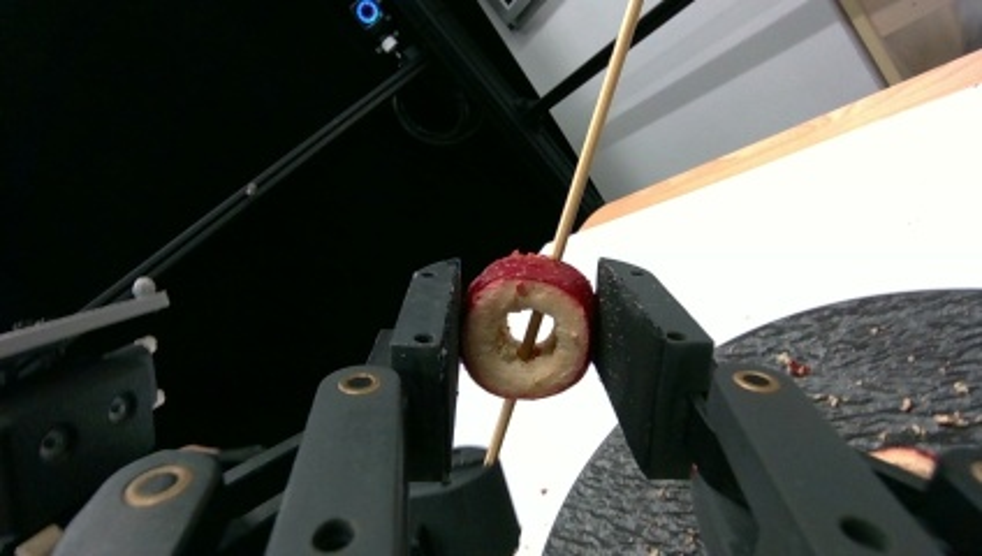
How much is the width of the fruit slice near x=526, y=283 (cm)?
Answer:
Maybe 2.5 cm.
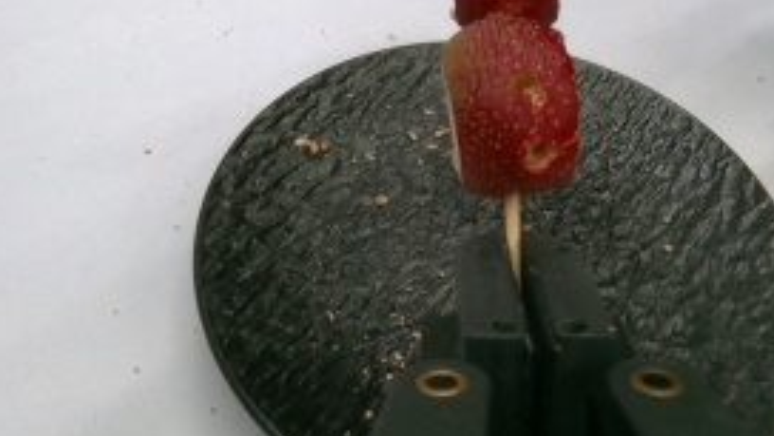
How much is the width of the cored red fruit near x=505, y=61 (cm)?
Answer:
Maybe 1.9 cm.
